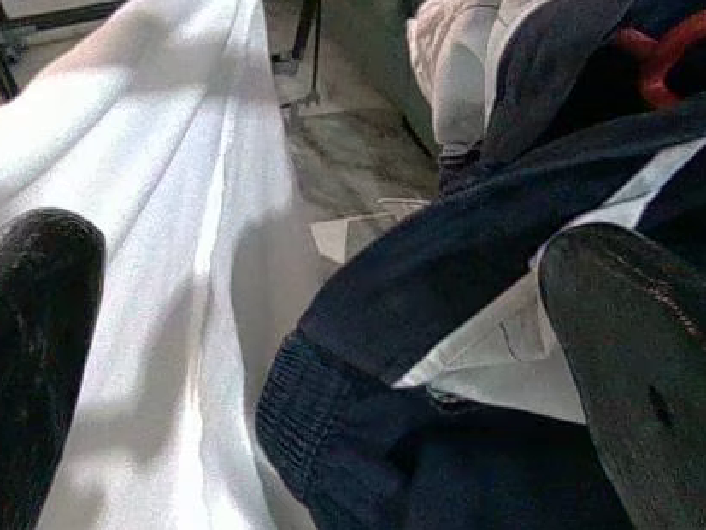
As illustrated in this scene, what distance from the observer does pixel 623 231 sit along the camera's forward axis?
9.5 centimetres

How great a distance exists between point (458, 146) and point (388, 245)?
0.089 meters

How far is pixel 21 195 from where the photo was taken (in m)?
0.152

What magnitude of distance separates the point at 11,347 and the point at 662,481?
0.071 meters

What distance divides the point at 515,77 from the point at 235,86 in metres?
0.107

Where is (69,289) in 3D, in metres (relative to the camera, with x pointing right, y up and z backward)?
(-0.036, -0.003, -0.084)

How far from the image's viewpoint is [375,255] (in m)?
0.213

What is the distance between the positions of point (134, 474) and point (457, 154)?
17.1 cm

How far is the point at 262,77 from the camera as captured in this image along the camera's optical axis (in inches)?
10.67

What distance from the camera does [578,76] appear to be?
17.4 cm

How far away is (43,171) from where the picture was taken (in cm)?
16.2

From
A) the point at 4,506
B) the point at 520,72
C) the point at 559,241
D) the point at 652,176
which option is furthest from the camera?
the point at 520,72

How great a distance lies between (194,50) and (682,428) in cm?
19.7

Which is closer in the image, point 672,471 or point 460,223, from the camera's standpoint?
point 672,471

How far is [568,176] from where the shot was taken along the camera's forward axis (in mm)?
159

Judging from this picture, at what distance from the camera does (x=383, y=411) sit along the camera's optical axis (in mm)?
222

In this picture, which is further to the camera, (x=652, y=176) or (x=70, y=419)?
(x=652, y=176)

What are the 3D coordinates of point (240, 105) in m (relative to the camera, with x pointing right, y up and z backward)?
(-0.045, 0.063, -0.266)

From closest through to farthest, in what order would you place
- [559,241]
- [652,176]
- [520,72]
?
[559,241] → [652,176] → [520,72]

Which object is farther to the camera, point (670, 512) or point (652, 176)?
point (652, 176)

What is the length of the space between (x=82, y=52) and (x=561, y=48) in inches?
5.18

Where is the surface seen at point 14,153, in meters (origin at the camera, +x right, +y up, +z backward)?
(-0.078, 0.026, -0.152)

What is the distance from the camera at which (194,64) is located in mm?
228
